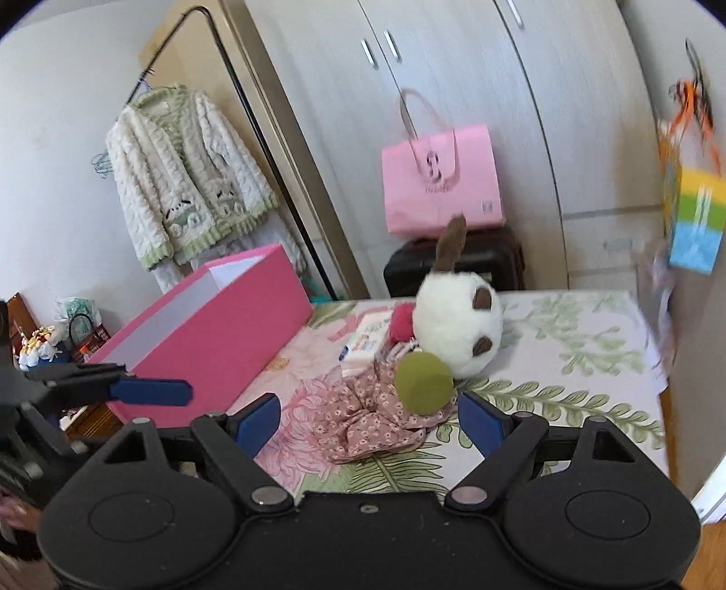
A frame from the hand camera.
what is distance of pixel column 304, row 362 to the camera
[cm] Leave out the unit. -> 37.8
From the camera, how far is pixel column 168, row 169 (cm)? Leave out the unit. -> 90.3
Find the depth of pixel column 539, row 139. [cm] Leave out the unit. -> 71.8
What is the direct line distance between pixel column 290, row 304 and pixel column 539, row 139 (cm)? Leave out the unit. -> 77.3
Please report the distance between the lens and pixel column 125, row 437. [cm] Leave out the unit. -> 6.8
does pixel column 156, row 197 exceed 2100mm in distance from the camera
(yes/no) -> no
